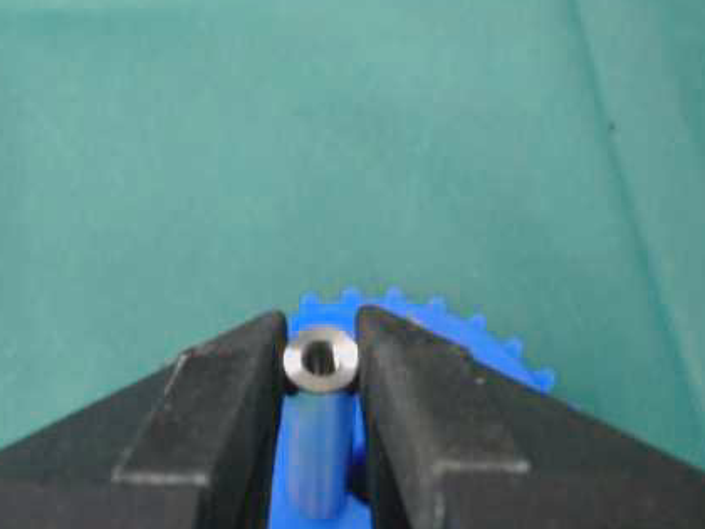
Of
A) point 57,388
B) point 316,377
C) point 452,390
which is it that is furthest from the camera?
point 57,388

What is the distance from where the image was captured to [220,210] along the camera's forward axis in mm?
253

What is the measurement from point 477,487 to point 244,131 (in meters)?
0.186

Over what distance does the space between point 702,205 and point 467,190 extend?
0.055 metres

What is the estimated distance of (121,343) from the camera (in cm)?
23.6

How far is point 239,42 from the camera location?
27.5cm

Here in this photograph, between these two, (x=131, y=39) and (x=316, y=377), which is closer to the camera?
(x=316, y=377)

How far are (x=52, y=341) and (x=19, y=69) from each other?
0.245 feet

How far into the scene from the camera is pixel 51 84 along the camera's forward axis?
267 millimetres

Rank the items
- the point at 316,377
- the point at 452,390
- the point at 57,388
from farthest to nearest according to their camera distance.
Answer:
the point at 57,388, the point at 316,377, the point at 452,390

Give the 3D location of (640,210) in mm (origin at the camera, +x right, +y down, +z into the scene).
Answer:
(67, -12, 257)

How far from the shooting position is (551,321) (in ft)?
0.797

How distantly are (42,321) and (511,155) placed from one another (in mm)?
115

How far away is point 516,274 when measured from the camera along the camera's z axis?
24.8 centimetres

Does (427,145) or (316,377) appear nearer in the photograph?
(316,377)

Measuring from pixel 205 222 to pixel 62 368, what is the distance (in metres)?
0.047

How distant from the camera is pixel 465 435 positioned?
0.099 meters

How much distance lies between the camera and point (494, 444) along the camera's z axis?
0.318 feet

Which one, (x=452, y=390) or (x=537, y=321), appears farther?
(x=537, y=321)

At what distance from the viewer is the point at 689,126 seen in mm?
268

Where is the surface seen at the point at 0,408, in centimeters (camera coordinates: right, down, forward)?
(-7.4, 3.1, 22.9)

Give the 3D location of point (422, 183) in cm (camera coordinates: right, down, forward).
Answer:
(1.6, -1.9, 25.8)

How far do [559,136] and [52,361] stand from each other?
0.130 meters
